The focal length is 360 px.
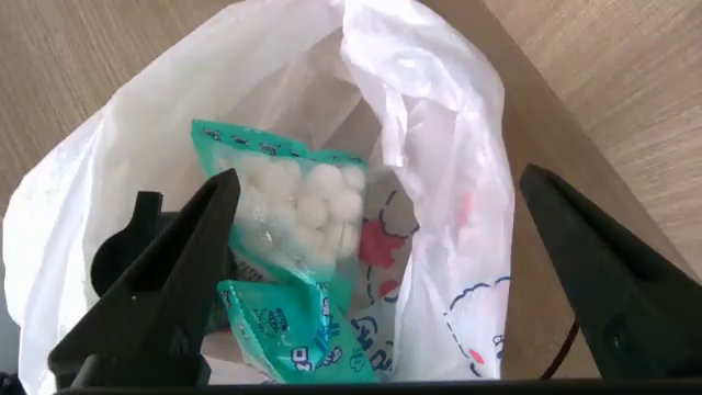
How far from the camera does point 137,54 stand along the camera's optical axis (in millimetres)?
305

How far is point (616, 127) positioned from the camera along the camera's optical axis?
0.956 feet

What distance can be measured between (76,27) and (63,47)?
0.86 inches

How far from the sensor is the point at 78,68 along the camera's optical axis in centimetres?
29.2

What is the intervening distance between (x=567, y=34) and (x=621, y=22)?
0.04 m

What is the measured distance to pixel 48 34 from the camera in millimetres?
295

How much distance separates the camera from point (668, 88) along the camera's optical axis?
250 mm

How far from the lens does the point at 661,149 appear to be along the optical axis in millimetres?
271

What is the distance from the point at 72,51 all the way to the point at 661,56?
0.45m

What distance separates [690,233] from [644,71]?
13.5cm

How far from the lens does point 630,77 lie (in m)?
0.27

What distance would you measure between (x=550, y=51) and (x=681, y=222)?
0.574 feet

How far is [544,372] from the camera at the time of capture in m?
0.30

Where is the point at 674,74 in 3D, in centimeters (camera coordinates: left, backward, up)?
(-22.4, -24.4, 8.5)

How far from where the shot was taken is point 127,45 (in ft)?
1.00

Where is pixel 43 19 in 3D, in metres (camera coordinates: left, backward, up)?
(0.258, -0.298, 0.150)

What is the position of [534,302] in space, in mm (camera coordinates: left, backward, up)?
(-166, -318, -95)

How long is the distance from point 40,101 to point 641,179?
0.49 metres
